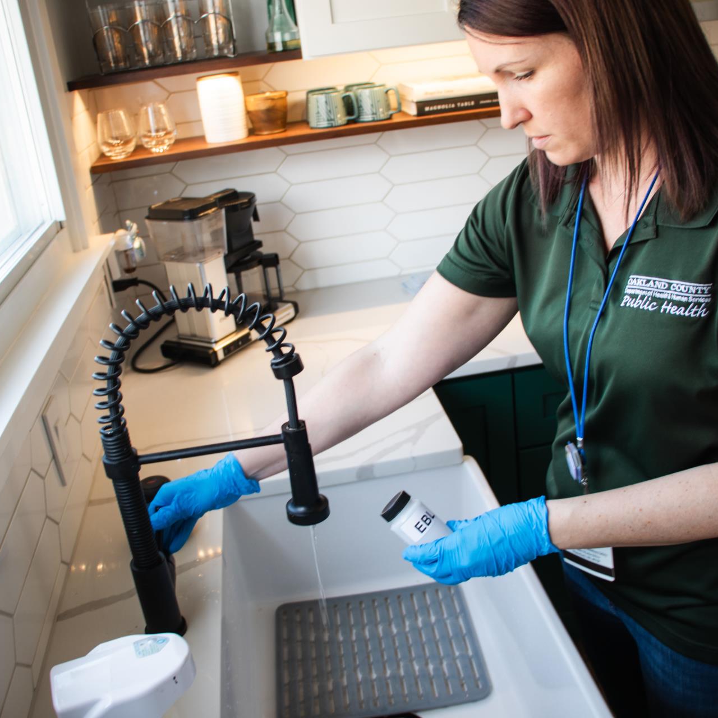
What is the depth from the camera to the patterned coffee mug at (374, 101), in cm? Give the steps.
Edge pixels: (354, 103), (400, 103)
Real size across the line of sight ~ 12.0 cm
Size in pixels = 400 - 354 = 46 px
Focal length ~ 780 px
Depth = focal length * real size / size in pixels = 780 * 12.0 / 46 = 203.5 cm
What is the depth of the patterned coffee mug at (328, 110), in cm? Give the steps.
Edge pixels: (306, 108), (355, 108)
Real size across the line of sight ~ 12.6 cm
Size in pixels = 355 - 306 = 49 px
Depth = focal length * real size / size in pixels = 780 * 12.6 / 49 = 200.6 cm
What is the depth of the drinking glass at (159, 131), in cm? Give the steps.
Edge pixels: (156, 102), (156, 153)
Real size across the line of sight ~ 12.9 cm
Size in pixels = 153 - 102 = 51 px
Depth = focal length * real size / size in pixels = 780 * 12.9 / 51 = 197.3 cm
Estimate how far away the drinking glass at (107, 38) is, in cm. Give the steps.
Edge pixels: (105, 3), (114, 72)
Real size across the line of sight ~ 16.8 cm
Size in pixels = sqrt((114 - 105)**2 + (72 - 3)**2) = 70 px
Depth = focal length * real size / size in pixels = 780 * 16.8 / 70 = 187.2 cm
